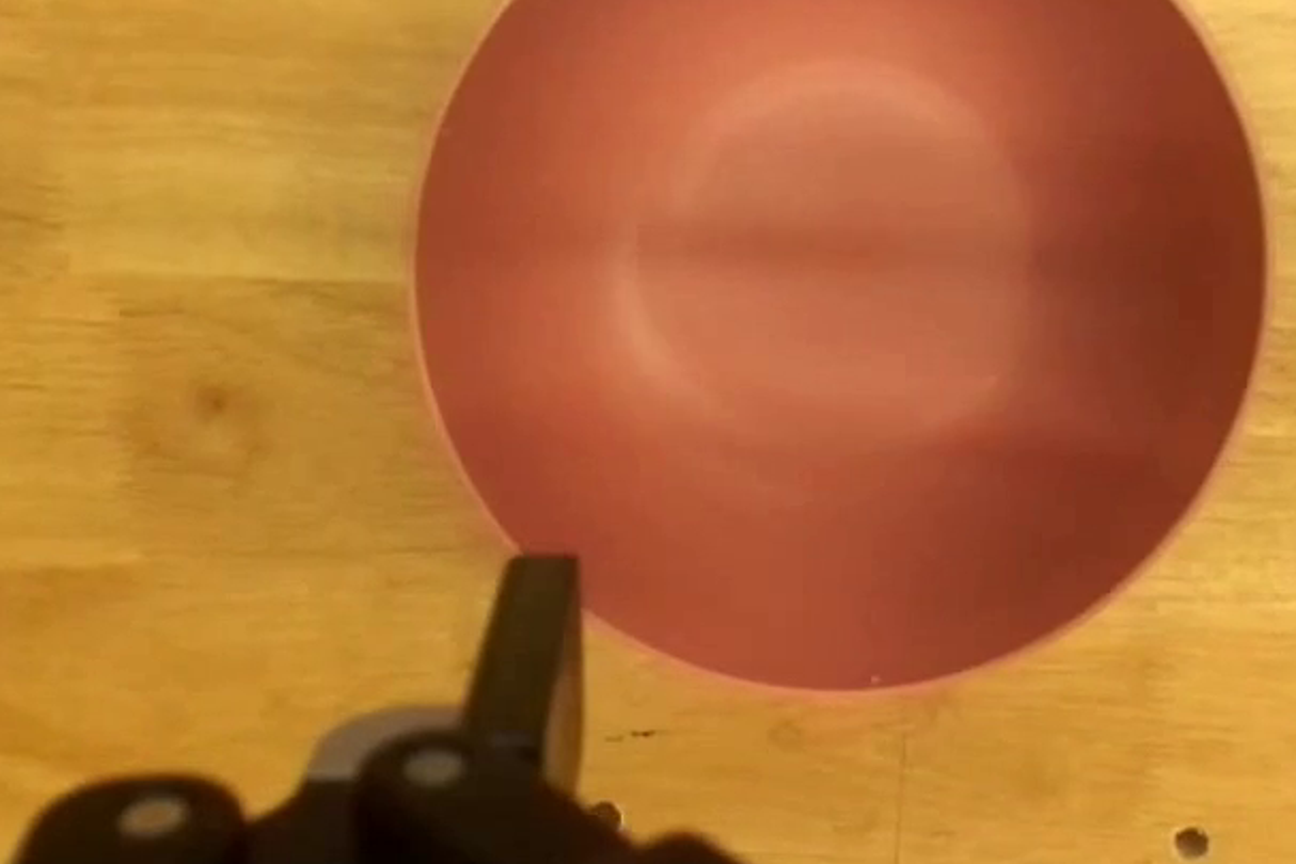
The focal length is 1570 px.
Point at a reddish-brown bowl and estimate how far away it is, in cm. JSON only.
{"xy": [846, 244], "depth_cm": 38.1}
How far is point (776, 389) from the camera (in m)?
0.390
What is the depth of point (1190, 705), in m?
0.414
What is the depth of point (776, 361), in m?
0.388
